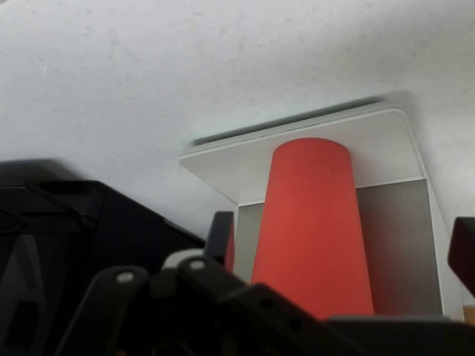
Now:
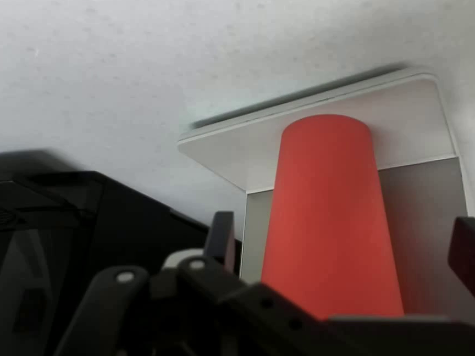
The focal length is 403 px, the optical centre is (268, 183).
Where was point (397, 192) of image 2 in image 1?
[373, 208]
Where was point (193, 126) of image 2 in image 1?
[194, 143]
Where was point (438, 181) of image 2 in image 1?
[409, 199]
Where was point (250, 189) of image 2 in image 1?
[242, 202]
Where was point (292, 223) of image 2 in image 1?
[279, 231]
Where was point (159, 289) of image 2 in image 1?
on the gripper
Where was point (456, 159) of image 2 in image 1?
[424, 181]
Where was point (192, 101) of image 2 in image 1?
[194, 121]
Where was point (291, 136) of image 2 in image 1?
[281, 155]
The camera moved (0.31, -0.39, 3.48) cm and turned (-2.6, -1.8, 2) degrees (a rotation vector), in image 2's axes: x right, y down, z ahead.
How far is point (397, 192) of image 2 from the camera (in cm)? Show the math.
Same point in image 1: (373, 208)
Lens distortion: small
With the camera's turn undone = (373, 208) rotated by (2.6, 1.8, -2) degrees = (387, 186)
Disparity in x = 387 − 397 = -10 px
Pixels from centre = 387 − 268 = 119 px
Depth = (focal length × move right − pixels from centre × move ahead) ÷ disparity = (403 × 0.31 − 119 × 3.48) ÷ (-10) = (124.93 − 414.12) ÷ (-10) = -289.19 ÷ (-10) = 28.9 cm
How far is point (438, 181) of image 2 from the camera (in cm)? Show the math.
Same point in image 1: (409, 199)
Lens distortion: small
With the camera's turn undone = (409, 199) rotated by (2.6, 1.8, -2) degrees = (423, 176)
Disparity in x = 423 − 438 = -15 px
Pixels from centre = 423 − 268 = 155 px
Depth = (focal length × move right − pixels from centre × move ahead) ÷ disparity = (403 × 0.31 − 155 × 3.48) ÷ (-15) = (124.93 − 539.4) ÷ (-15) = -414.47 ÷ (-15) = 27.6 cm
